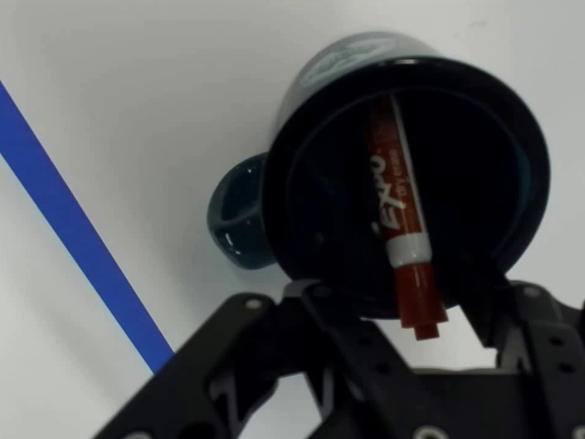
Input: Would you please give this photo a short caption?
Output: Red Expo marker in a dark mug
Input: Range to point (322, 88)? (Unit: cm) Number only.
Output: 13.0
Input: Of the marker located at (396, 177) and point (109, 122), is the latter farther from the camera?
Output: yes
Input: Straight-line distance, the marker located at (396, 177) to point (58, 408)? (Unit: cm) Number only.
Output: 34.0
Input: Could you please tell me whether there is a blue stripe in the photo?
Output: Yes, a blue stripe runs diagonally along the left side.
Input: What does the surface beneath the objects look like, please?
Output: The objects are on a smooth, white surface.
